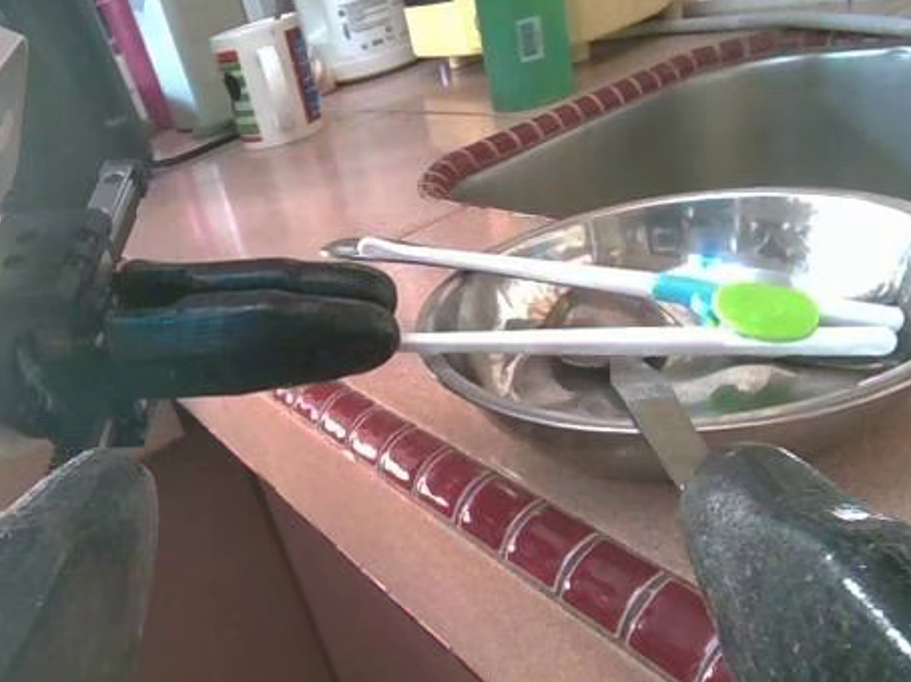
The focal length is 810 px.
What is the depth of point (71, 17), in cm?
64.9
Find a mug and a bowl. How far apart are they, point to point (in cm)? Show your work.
Mug: at (263, 61), depth ≈ 65.9 cm
Bowl: at (875, 247), depth ≈ 22.9 cm
Offset across the image ≈ 34.3 cm
Depth offset = 65.9 - 22.9 = 43.0 cm
Distance = √(offset across the image² + depth offset²) = √(34.3² + 43.0²) = 55.0 cm
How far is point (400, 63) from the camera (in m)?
0.871
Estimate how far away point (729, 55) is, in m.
0.590
